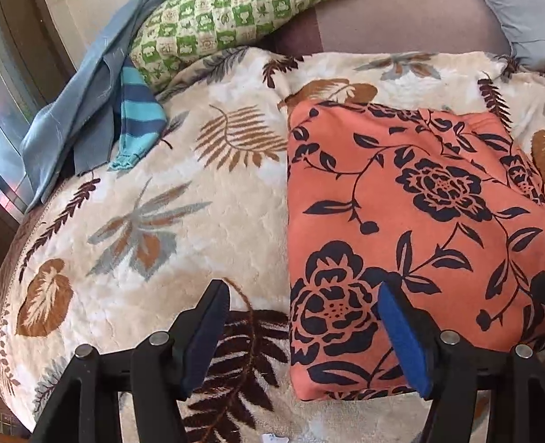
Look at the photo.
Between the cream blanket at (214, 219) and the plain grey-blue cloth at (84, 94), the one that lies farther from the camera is the plain grey-blue cloth.
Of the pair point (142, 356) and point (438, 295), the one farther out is point (438, 295).
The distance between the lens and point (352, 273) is 155mm.
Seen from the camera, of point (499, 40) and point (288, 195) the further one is point (499, 40).
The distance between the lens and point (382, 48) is 461mm.
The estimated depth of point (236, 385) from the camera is 169mm.
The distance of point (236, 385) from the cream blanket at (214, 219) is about 162mm.
